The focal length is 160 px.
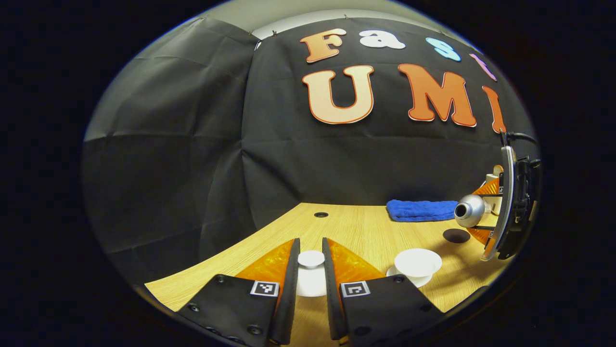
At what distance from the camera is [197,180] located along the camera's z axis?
442mm

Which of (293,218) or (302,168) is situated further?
(302,168)

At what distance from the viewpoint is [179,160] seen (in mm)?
367

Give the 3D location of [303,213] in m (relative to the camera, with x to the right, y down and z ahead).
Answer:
(-0.024, 0.175, 0.620)

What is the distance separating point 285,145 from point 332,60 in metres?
0.534

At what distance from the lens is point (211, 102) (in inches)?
18.04

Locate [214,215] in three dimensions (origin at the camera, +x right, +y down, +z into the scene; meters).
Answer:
(-0.373, 0.178, 0.509)

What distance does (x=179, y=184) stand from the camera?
36.8 cm

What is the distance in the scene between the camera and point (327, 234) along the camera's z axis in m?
0.423

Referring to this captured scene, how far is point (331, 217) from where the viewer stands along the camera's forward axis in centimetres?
56.5

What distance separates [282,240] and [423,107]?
73.7cm

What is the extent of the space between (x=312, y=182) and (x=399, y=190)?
398 mm

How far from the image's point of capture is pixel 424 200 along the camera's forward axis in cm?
53.6

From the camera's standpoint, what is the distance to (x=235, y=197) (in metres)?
0.642

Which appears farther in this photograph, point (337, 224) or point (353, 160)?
point (353, 160)

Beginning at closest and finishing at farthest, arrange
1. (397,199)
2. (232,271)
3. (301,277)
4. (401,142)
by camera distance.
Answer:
(301,277)
(232,271)
(401,142)
(397,199)

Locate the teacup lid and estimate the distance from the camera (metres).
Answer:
(311, 259), 0.102 metres

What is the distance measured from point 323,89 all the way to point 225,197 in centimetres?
67.8
